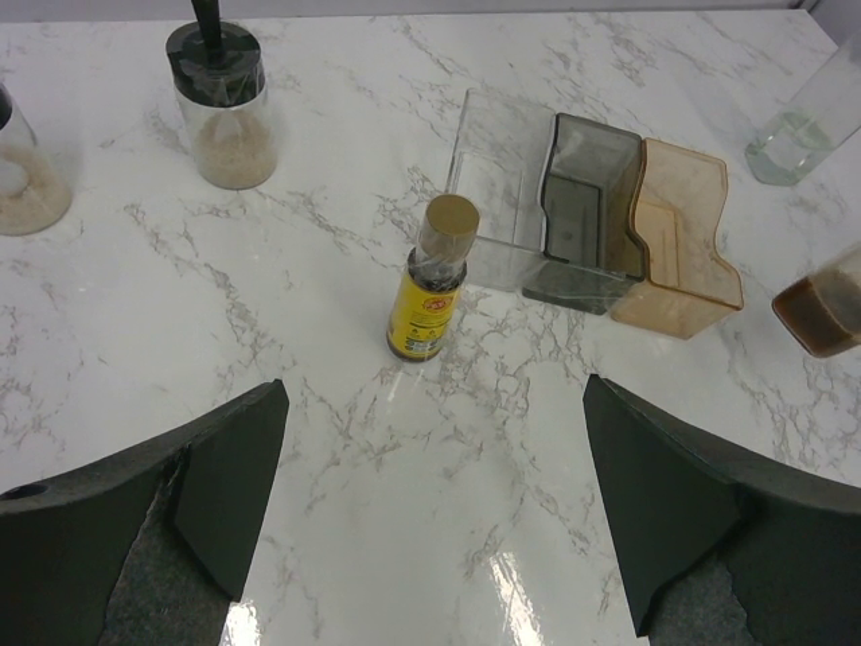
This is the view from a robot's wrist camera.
How deep is the tall bottle near (435, 275) relative to the fingertips, in the gripper's pointing direction (cm)? Roughly is fine.
Answer: 13 centimeters
